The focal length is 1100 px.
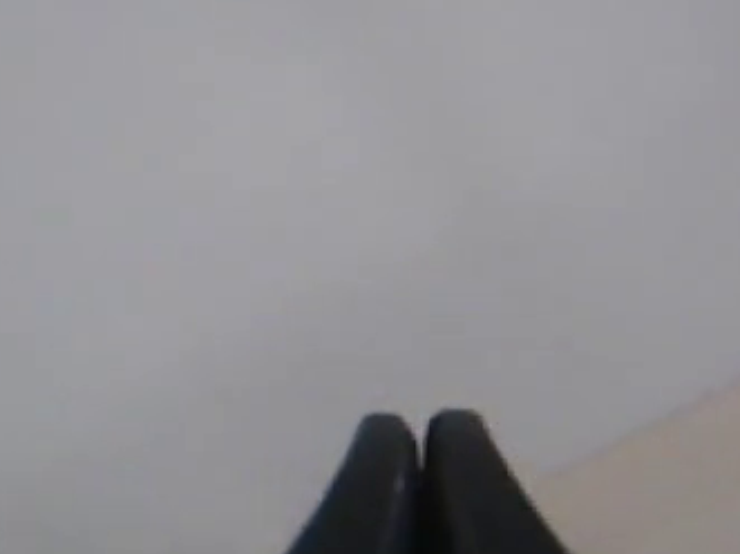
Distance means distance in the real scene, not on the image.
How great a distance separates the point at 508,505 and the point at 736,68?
0.60 meters

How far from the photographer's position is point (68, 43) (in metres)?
0.63

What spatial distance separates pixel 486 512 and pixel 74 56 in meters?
0.59

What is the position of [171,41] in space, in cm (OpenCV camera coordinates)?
(-11.4, -13.6, 63.2)

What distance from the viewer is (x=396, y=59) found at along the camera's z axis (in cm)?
63.4

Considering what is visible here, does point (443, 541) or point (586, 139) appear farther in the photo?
point (586, 139)

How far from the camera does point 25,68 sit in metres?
0.64

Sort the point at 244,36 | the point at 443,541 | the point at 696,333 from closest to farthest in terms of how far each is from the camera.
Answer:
the point at 443,541, the point at 244,36, the point at 696,333

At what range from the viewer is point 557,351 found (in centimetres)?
69.2

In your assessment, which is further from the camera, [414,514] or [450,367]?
[450,367]

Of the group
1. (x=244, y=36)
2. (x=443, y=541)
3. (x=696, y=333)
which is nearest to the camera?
(x=443, y=541)

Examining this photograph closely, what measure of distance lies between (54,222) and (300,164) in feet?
0.49

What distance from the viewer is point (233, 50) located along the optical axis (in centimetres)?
63.3

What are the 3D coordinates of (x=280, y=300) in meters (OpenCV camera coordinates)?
(-0.054, 0.014, 0.679)

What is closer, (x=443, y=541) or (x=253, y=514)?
(x=443, y=541)

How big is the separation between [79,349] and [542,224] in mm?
292

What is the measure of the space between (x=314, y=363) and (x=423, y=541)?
1.947ft

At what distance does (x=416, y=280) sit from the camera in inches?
26.59

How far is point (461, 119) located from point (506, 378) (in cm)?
16.9

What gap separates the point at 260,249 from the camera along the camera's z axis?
66.9 cm

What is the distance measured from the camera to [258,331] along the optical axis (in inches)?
26.94

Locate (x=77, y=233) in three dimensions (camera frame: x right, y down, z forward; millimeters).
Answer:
(-173, -26, 663)

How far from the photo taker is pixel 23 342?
2.249 ft
